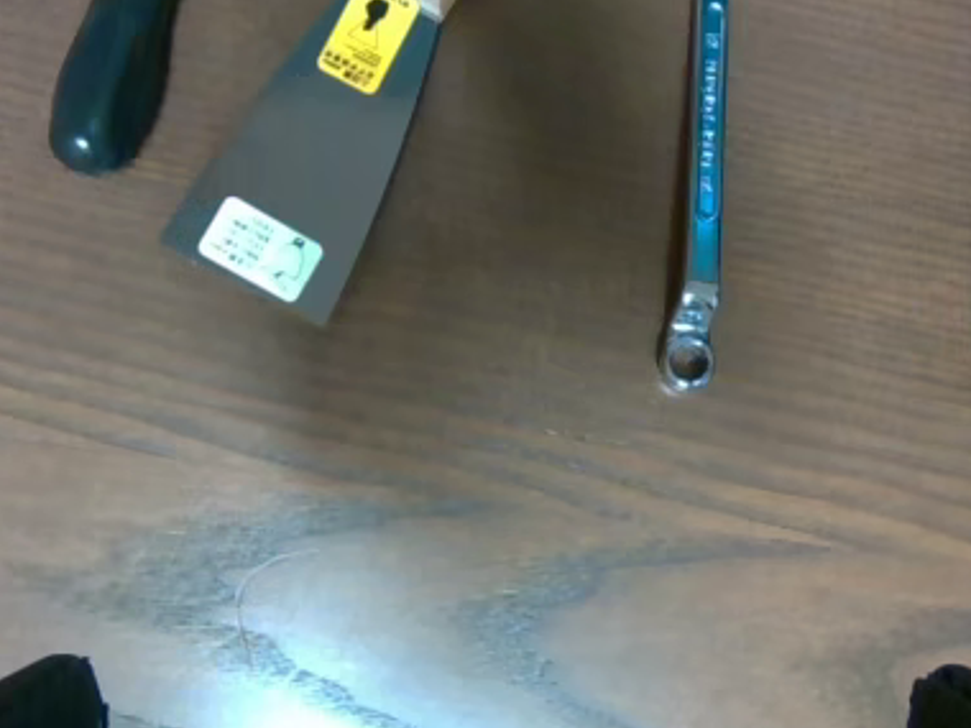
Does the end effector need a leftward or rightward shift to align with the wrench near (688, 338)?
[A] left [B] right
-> B
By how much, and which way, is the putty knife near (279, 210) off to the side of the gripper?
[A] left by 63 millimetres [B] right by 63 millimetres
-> A
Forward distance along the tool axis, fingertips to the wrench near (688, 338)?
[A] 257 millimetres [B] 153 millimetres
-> B
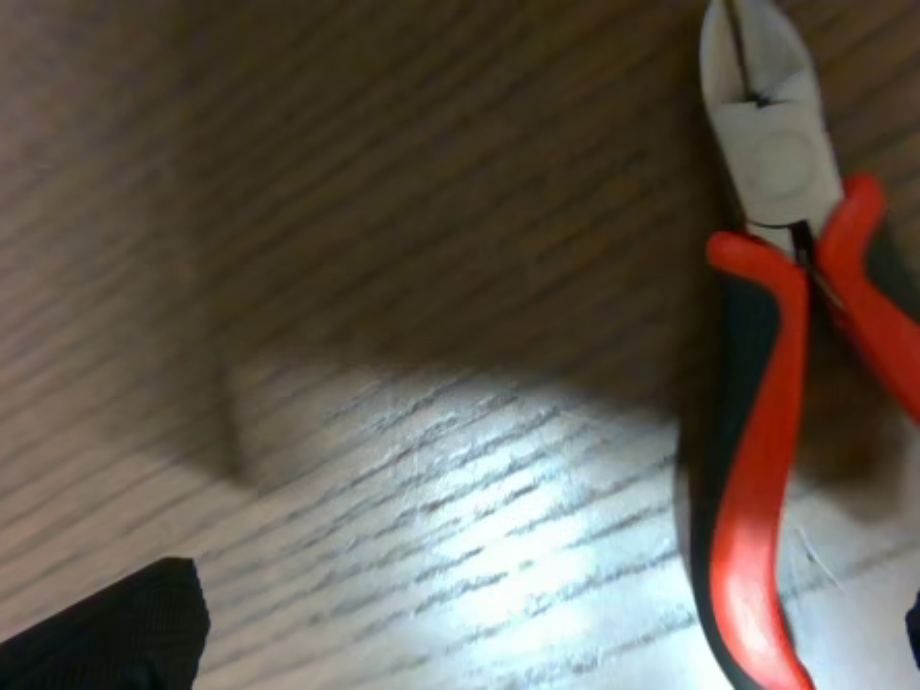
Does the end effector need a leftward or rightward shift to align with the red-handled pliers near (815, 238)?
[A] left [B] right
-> B
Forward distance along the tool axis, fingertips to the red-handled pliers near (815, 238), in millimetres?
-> 13 millimetres.
